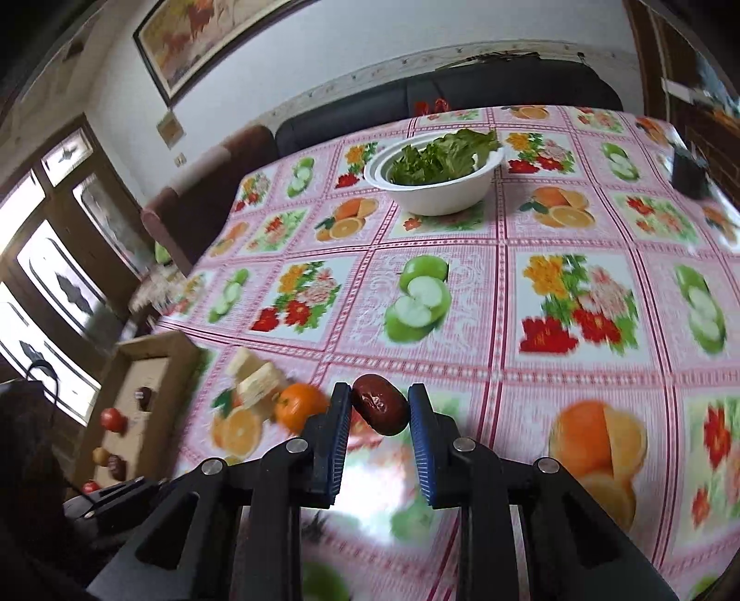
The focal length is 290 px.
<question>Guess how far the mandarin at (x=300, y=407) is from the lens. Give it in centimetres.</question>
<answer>16.0 cm.</answer>
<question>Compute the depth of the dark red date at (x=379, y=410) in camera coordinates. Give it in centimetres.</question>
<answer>11.4 cm.</answer>
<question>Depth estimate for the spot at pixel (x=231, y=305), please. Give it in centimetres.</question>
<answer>31.4 cm.</answer>
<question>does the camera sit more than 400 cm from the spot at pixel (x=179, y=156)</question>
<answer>No.</answer>
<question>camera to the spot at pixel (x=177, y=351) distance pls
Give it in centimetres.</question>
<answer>24.4 cm.</answer>
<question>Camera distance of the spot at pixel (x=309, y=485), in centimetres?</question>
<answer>6.7 cm.</answer>
